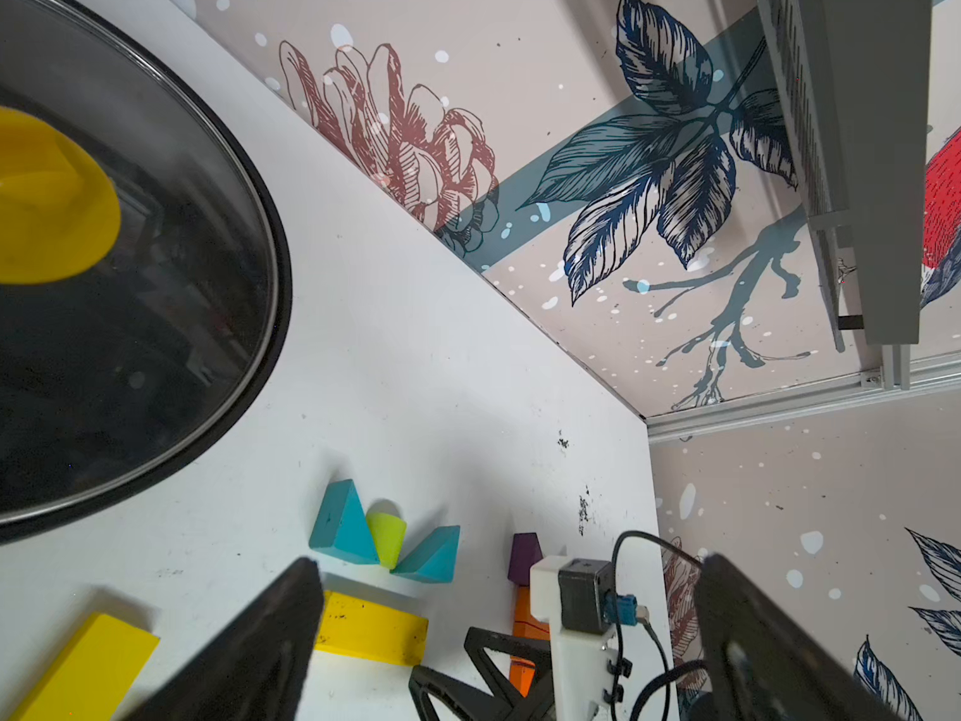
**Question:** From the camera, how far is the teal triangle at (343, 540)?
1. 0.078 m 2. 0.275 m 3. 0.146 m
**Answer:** 2

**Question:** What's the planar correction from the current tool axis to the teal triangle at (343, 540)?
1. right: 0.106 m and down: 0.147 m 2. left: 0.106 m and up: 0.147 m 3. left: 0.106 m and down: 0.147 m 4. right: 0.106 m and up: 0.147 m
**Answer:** 3

